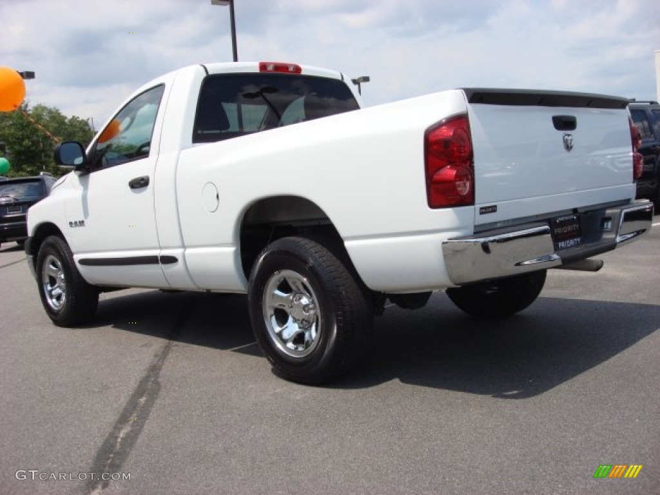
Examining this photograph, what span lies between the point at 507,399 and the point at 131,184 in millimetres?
3056

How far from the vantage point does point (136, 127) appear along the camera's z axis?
5.19 meters

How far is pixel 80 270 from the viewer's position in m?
5.79

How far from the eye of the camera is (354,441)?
3191 millimetres

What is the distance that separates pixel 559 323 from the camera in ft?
16.7

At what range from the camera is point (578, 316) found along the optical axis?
5.27m

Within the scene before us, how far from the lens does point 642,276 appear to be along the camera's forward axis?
6727 millimetres

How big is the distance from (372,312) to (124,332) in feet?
9.92

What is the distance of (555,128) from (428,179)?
3.29ft

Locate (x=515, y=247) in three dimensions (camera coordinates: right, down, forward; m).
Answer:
(0.93, 0.00, 3.36)

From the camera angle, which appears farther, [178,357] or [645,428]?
[178,357]

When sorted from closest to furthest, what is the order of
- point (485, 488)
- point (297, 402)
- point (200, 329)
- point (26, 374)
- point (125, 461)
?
point (485, 488), point (125, 461), point (297, 402), point (26, 374), point (200, 329)

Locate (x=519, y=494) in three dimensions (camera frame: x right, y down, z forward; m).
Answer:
(0.74, 0.96, 2.60)

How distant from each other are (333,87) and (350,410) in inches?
122

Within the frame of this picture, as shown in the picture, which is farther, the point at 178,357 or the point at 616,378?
the point at 178,357

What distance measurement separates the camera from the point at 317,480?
2.84 metres

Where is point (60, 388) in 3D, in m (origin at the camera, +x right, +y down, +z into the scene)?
(-1.76, 0.93, 4.37)

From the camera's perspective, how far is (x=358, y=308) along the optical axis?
371 centimetres

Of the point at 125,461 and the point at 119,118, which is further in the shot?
the point at 119,118

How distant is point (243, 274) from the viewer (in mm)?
4402

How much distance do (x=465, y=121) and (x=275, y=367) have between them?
6.25 ft

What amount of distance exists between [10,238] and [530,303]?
13827 mm

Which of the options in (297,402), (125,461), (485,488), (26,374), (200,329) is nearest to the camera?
(485,488)
